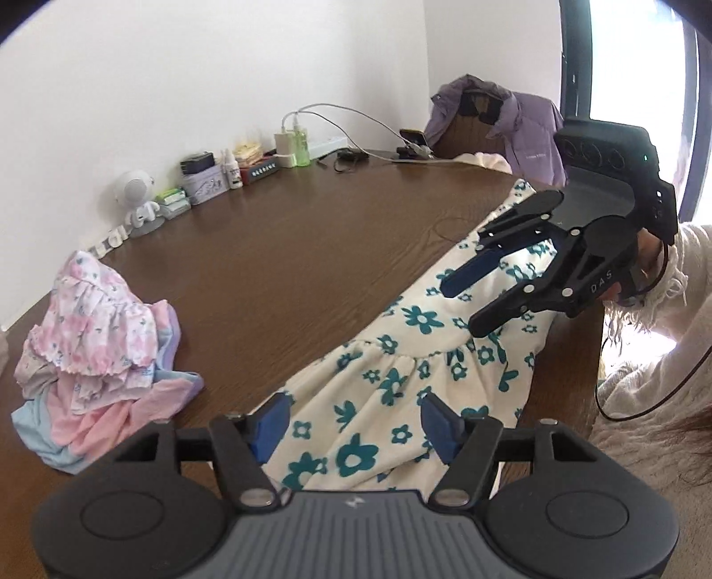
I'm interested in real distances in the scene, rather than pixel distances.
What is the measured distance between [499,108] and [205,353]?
1095 mm

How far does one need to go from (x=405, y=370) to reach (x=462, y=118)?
1.07 m

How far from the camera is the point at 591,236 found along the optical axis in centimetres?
17.9

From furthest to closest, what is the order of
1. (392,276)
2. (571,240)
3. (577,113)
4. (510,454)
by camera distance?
(577,113) → (392,276) → (571,240) → (510,454)

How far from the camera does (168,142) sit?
1.817 ft

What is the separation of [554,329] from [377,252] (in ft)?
0.72

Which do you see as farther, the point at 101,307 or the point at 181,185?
the point at 181,185

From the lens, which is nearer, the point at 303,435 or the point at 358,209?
the point at 303,435

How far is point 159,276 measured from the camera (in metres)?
0.41

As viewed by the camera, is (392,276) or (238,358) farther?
(392,276)

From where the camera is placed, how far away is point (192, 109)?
0.56 m

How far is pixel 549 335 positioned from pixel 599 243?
0.375 feet

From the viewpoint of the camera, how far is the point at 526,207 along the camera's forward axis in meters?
0.25

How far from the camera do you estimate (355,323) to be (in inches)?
11.77

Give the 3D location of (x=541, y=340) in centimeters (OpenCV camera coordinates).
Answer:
(15.4, 1.6, 24.1)

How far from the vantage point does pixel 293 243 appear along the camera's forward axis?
423 mm

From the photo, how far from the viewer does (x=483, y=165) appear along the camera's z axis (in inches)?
30.65

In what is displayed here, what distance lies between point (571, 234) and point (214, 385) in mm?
304

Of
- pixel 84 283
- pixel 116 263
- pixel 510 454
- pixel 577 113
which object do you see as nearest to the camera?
pixel 510 454

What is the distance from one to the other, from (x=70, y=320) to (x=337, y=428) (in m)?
0.26

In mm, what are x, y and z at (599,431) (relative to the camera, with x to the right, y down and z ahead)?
(291, 130, 297)

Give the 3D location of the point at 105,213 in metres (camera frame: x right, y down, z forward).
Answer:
(-0.510, -0.222, 0.506)

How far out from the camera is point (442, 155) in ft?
3.35
